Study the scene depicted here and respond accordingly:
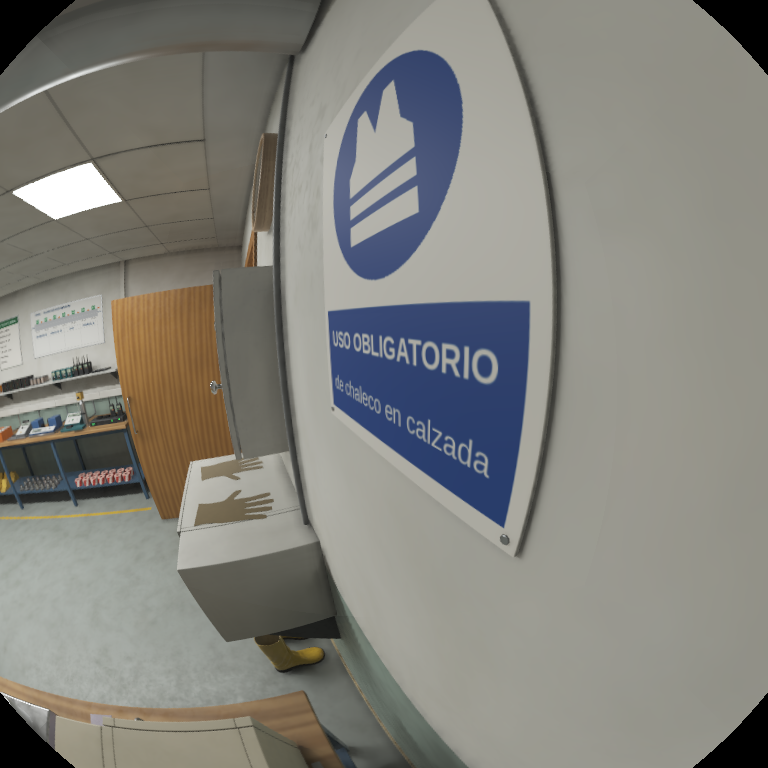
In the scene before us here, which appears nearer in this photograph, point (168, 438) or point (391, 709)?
point (391, 709)

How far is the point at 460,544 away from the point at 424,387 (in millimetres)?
99

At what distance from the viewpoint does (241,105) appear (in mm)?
701

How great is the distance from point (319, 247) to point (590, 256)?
30.6 cm

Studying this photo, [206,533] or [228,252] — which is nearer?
[206,533]

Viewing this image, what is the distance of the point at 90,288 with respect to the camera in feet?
6.768

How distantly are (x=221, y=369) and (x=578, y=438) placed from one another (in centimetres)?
68.3

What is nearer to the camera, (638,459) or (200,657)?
(638,459)

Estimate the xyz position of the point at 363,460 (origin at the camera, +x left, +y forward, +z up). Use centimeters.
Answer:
(2.0, 28.0, -7.4)

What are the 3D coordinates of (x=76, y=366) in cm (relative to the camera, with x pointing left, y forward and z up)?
(336.7, 199.2, 19.2)

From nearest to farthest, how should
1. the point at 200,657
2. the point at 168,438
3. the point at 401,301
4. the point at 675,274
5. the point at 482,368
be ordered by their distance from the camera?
the point at 675,274
the point at 482,368
the point at 401,301
the point at 200,657
the point at 168,438

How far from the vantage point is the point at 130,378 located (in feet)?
5.898

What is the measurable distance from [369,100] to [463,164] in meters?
0.150

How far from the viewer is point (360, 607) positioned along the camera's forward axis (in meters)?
0.418

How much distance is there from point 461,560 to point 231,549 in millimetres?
639

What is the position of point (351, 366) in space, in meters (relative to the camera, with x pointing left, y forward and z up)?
(0.029, 0.263, 0.016)

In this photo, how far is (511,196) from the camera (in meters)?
0.093

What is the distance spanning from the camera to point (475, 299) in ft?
0.403

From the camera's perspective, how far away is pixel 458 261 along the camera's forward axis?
12.8 centimetres

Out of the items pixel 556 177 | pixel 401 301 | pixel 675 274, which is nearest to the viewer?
pixel 675 274

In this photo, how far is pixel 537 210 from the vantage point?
0.279 feet

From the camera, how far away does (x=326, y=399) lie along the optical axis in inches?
14.31

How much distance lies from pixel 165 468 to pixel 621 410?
2.903m
